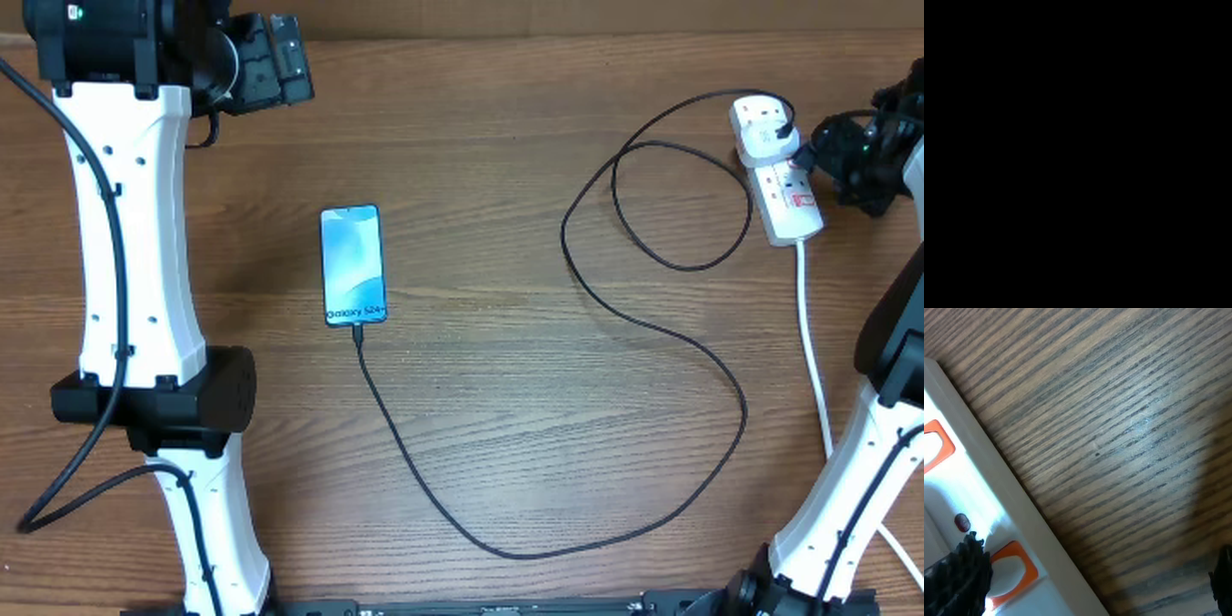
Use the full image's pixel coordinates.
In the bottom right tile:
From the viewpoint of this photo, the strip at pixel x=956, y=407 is 0.118 meters away.
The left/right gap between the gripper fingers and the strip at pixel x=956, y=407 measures 0.061 meters left.
